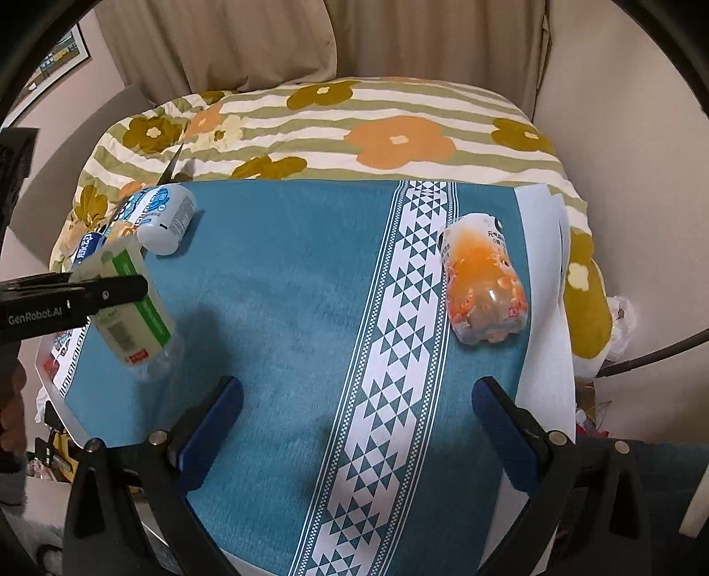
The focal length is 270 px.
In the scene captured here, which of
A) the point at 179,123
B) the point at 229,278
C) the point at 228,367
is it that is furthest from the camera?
the point at 179,123

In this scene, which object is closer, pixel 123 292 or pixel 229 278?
pixel 123 292

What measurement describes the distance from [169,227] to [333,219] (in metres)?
0.191

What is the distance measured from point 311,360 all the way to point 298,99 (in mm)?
1012

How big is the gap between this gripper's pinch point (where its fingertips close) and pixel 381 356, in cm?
7.7

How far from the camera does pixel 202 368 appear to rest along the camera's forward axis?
21.4cm

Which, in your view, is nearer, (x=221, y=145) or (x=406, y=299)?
(x=406, y=299)

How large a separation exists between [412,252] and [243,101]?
115.3 centimetres

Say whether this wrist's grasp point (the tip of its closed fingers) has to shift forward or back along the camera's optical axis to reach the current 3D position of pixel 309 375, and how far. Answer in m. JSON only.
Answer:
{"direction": "forward", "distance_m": 0.074}

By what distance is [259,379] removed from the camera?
0.674ft

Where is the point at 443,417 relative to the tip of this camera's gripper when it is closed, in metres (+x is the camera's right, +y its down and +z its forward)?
(0.062, 0.047, 0.048)

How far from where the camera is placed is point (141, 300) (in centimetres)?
14.9

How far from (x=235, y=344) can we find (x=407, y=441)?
16.2 cm

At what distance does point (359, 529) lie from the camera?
0.145 meters

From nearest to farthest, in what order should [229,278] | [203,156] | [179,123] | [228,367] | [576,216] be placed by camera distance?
[228,367] < [229,278] < [576,216] < [203,156] < [179,123]

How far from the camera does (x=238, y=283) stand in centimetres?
25.1

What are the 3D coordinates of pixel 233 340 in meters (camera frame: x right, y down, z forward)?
(-0.109, 0.035, 0.223)

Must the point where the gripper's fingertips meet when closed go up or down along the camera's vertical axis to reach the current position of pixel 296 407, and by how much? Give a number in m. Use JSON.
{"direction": "down", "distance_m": 0.044}

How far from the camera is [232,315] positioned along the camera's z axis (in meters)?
0.235

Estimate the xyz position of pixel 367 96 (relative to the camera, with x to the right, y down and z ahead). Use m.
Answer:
(0.038, -0.700, 0.735)

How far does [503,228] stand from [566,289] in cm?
18.1

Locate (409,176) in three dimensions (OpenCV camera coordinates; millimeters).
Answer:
(118, -280, 553)

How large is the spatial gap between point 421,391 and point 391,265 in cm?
11.2

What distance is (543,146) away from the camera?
0.552m

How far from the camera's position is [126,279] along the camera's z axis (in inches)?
4.98

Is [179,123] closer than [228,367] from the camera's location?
No

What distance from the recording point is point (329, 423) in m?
0.185
